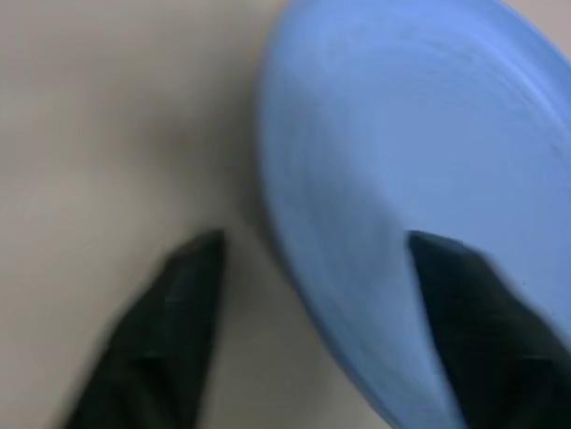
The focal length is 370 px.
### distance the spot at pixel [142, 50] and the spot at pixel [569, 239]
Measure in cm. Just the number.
19.0

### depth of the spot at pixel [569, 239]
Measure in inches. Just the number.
6.5

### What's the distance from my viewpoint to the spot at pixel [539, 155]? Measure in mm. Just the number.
175

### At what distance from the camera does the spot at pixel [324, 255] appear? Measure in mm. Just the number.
109

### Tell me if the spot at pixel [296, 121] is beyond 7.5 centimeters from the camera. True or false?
true

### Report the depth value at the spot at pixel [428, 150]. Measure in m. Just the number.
0.142

